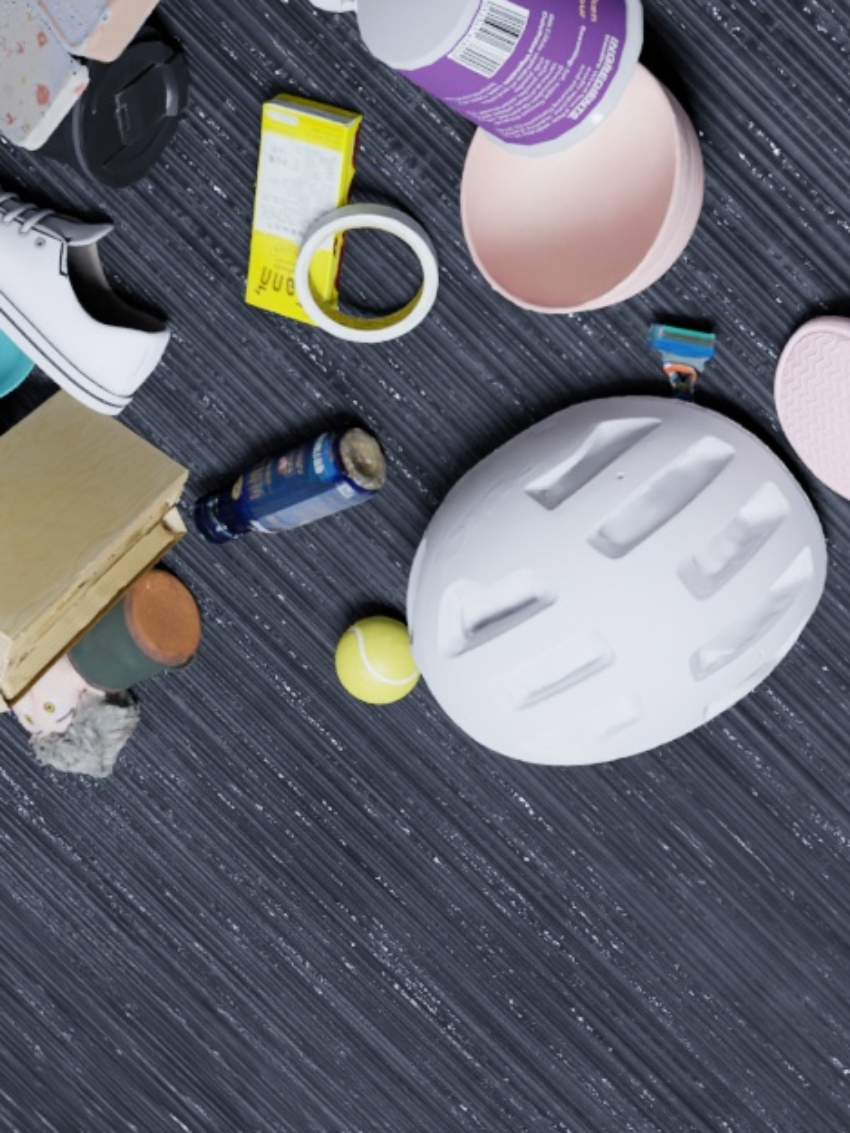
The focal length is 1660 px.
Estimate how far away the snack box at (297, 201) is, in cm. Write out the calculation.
Endpoints: (311, 99), (284, 316)
True size ≈ 14.6 cm
Size in pixels = √((311 - 284)² + (316 - 99)²) = 219 px
Depth = focal length · true size / size in pixels = 1660 · 14.6 / 219 = 110.7 cm
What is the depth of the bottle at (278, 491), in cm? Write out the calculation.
Endpoints: (196, 528), (384, 451)
True size ≈ 14.9 cm
Size in pixels = √((384 - 196)² + (528 - 451)²) = 203 px
Depth = focal length · true size / size in pixels = 1660 · 14.9 / 203 = 121.8 cm
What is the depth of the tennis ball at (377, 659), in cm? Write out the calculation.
Endpoints: (377, 614), (377, 705)
True size ≈ 6.9 cm
Size in pixels = 705 - 614 = 91 px
Depth = focal length · true size / size in pixels = 1660 · 6.9 / 91 = 125.9 cm
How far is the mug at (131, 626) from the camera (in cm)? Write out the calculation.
Endpoints: (187, 587), (92, 687)
True size ≈ 11.2 cm
Size in pixels = √((187 - 92)² + (687 - 587)²) = 138 px
Depth = focal length · true size / size in pixels = 1660 · 11.2 / 138 = 134.7 cm
